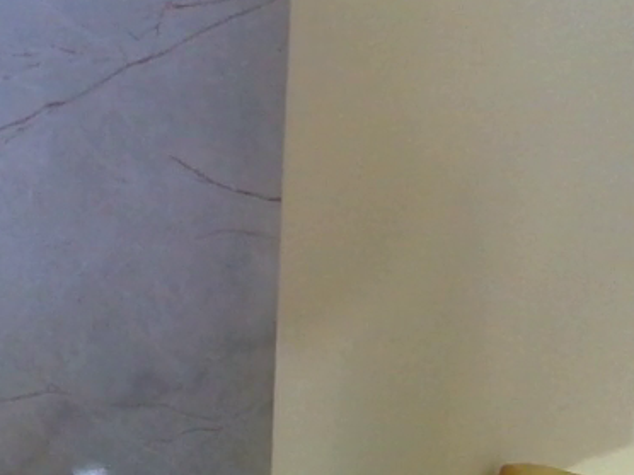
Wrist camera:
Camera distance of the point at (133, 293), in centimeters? 8.2
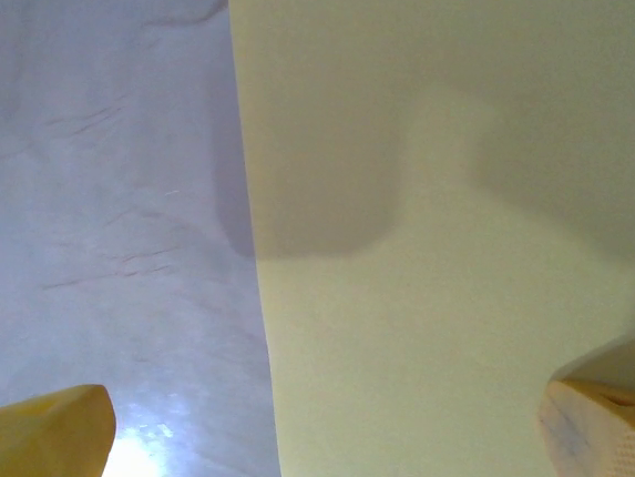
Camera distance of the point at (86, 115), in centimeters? 12.2
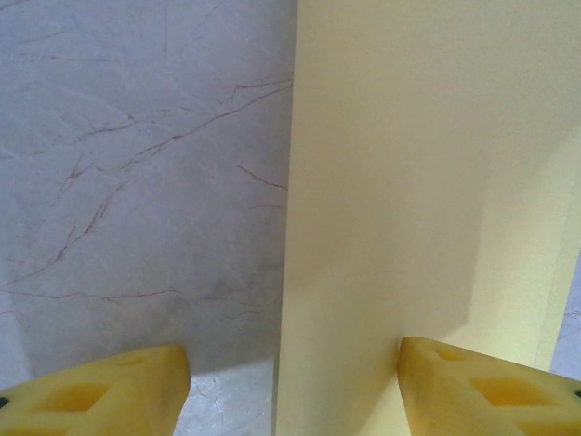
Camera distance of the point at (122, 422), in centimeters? 6.2
